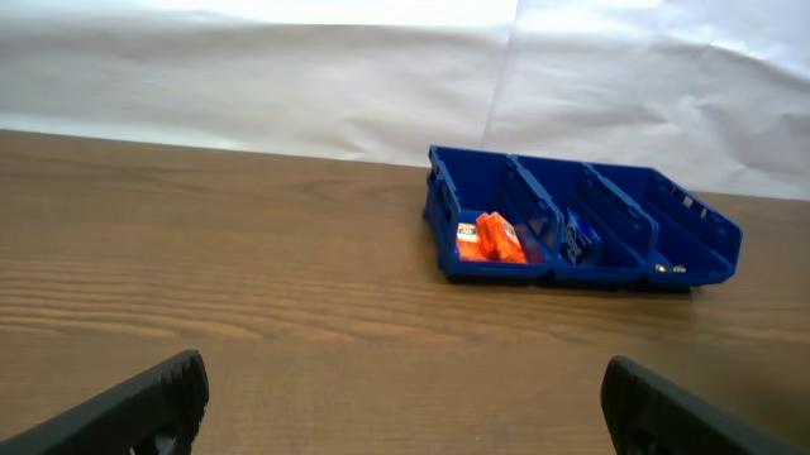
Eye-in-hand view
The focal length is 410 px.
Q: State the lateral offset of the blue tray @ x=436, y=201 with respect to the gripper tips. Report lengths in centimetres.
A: Around 2.1 centimeters to the right.
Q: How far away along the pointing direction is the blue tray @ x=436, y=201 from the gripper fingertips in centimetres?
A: About 34.2 centimeters, forward only.
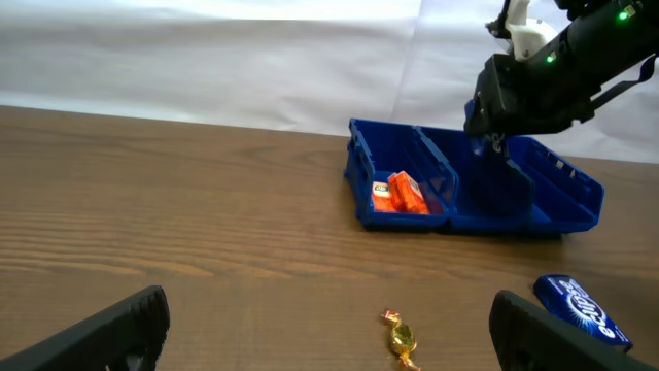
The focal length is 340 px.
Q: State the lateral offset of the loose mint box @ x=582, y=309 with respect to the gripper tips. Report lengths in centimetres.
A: Around 22.6 centimeters to the right.
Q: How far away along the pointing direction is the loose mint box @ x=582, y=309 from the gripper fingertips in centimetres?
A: About 16.3 centimeters, forward only.
